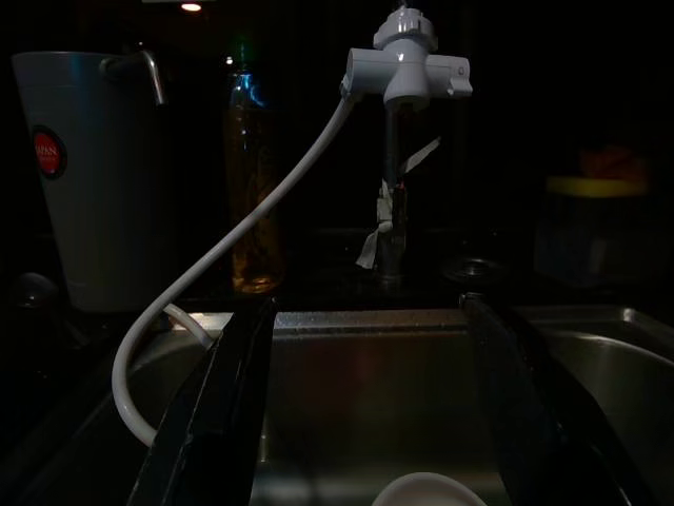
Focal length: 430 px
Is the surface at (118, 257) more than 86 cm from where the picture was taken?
no

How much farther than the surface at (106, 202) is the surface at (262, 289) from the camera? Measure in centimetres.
approx. 8.7 cm

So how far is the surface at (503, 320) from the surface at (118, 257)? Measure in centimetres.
approx. 40.3 cm

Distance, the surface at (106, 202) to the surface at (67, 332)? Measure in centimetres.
approx. 12.1 cm

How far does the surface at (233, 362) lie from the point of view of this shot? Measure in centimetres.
approx. 7.7 cm

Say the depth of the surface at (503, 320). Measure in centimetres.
approx. 8.9 cm

